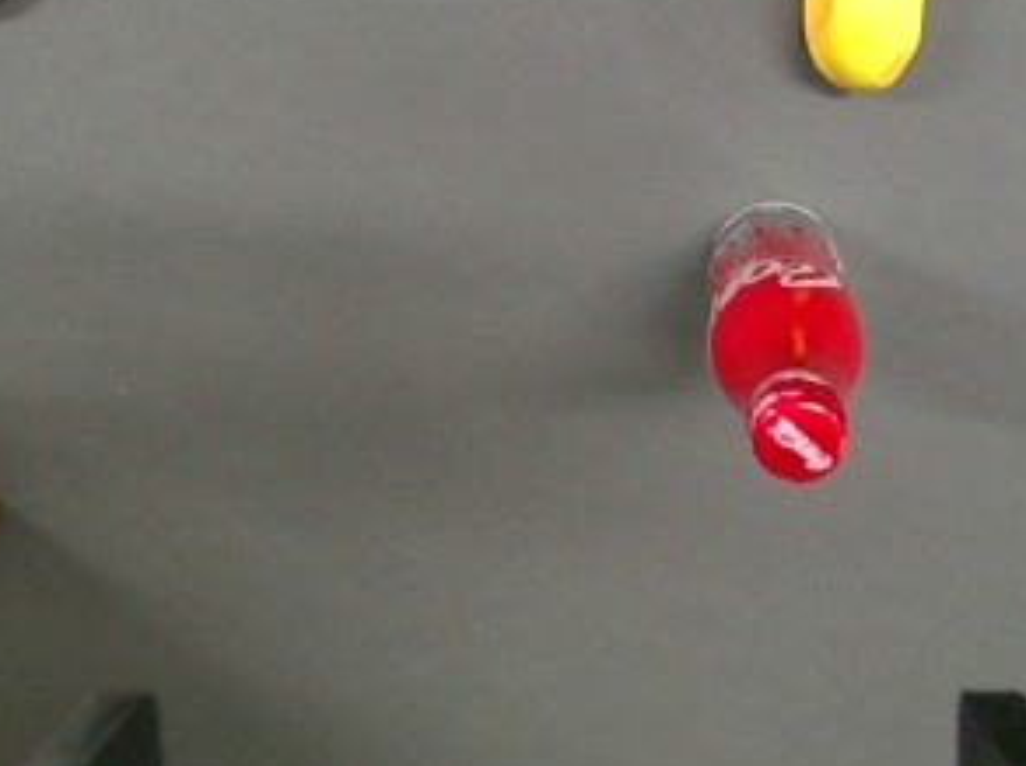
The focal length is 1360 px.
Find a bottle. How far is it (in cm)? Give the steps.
Pixel: (779, 327)
Opposite edges: (709, 342), (863, 342)
Span in pixels = 863 − 709 = 154 px
Physical span ≈ 5.0 cm
Distance = focal length × physical span / span in pixels = 1360 × 5.0 / 154 = 44.2 cm
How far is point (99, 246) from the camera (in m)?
0.570
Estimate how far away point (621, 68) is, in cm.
53.9
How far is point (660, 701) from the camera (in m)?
0.613
